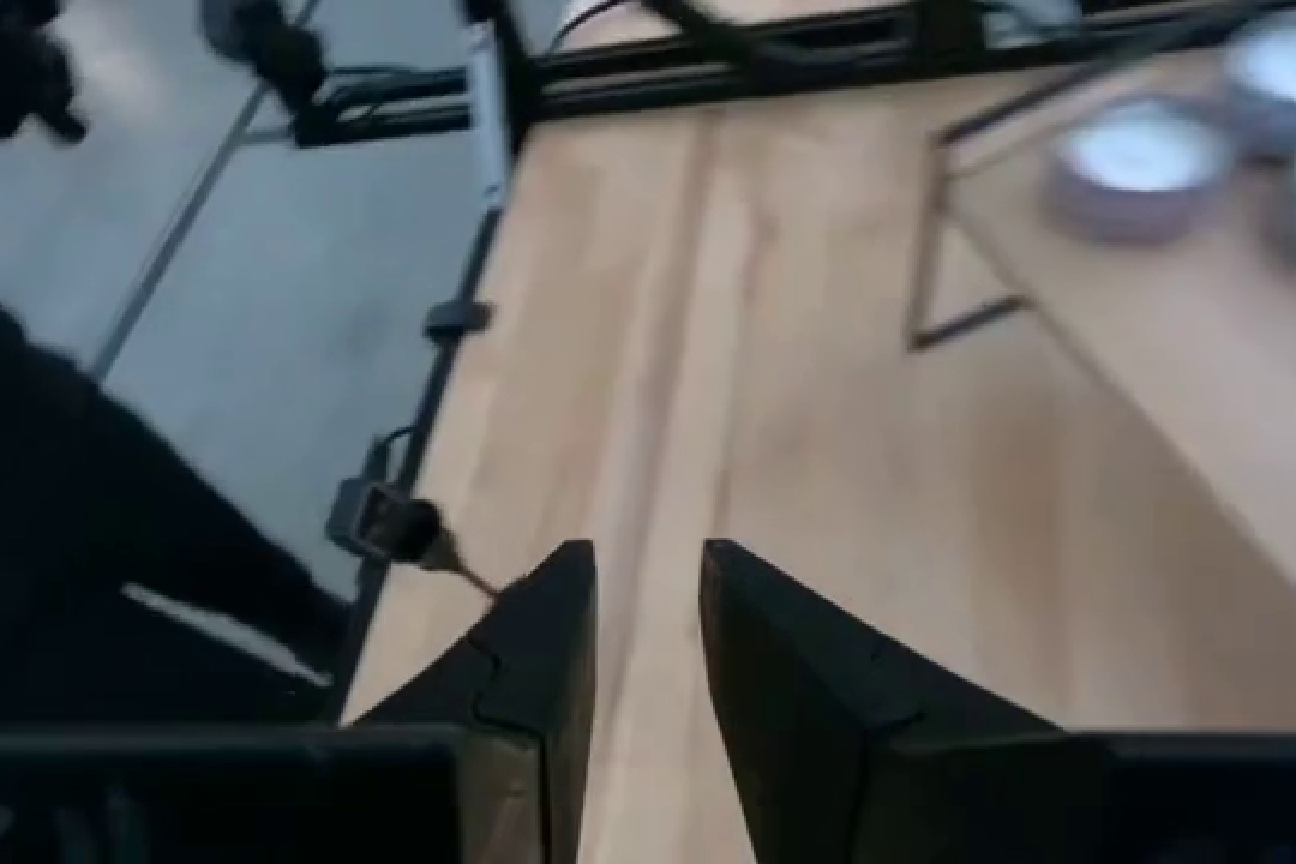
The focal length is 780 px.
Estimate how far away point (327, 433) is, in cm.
180.5
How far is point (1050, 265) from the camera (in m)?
0.35
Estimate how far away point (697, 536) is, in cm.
49.8
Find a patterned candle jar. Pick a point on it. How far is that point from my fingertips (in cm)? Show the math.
Where the fingertips would meet: pixel (643, 568), depth ≈ 10.9 cm
Patterned candle jar: pixel (1143, 157), depth ≈ 32.5 cm
Forward = object depth − fingertip depth = 32.5 − 10.9 = 21.6 cm
Right of the fingertips ≈ 23.4 cm
Down from the fingertips ≈ -13.7 cm
Distance = √(forward² + right² + down²) = √(21.6² + 23.4² + (-13.7)²) = 34.7 cm
